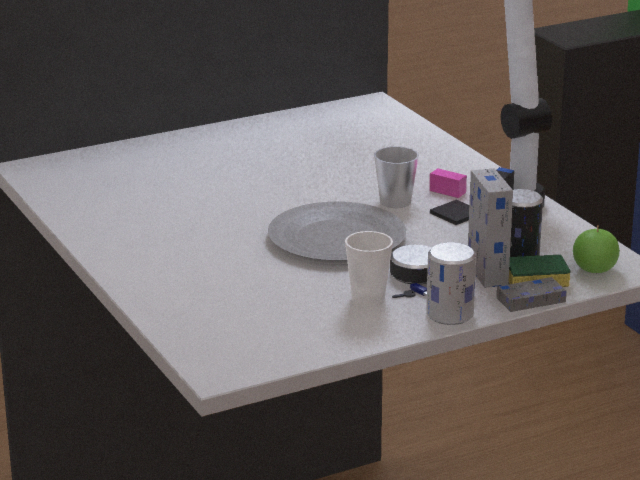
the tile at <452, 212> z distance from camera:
3.04 meters
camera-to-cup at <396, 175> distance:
3.04 meters
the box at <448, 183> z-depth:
3.11 meters
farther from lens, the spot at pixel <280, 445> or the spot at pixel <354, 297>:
The spot at pixel <280, 445>
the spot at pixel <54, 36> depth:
3.22 meters
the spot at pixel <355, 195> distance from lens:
3.12 meters
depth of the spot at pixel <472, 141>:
5.77 meters
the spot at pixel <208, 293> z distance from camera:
2.77 meters
